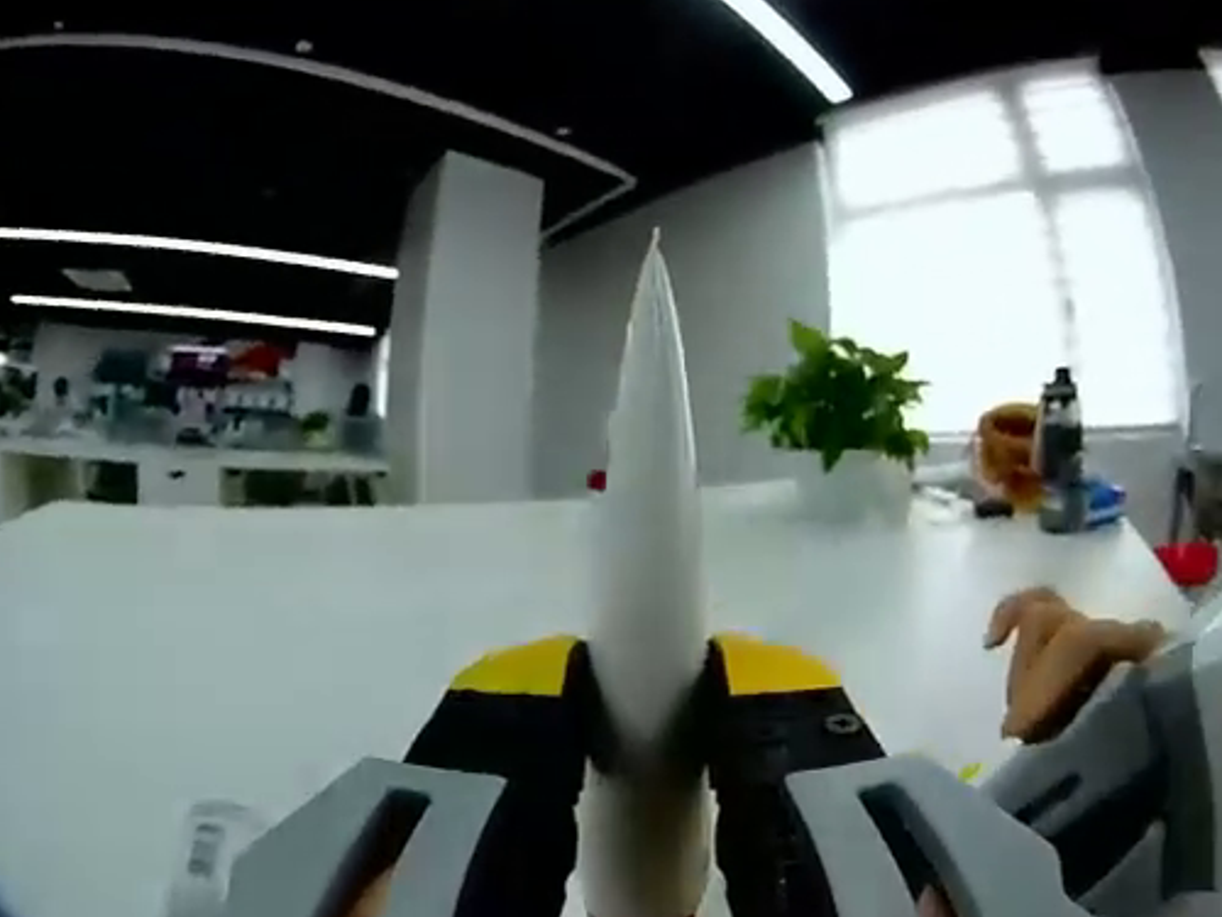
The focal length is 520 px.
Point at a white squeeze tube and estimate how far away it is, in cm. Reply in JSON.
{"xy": [641, 810], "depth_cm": 8.0}
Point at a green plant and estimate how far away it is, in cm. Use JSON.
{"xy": [841, 397], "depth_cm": 87.8}
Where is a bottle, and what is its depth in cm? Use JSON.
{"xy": [1059, 426], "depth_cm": 56.6}
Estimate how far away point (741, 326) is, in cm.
283.4
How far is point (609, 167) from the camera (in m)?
3.141
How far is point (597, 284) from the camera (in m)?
3.844
